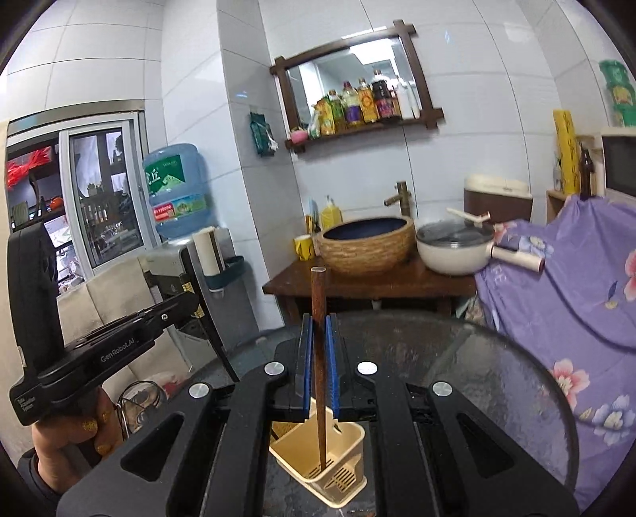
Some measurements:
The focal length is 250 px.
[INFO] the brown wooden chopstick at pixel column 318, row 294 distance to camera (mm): 121
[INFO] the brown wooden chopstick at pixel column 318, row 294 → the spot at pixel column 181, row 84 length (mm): 1359
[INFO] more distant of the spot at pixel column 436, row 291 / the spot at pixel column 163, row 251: spot at pixel column 163, row 251
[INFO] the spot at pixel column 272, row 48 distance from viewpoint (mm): 1008
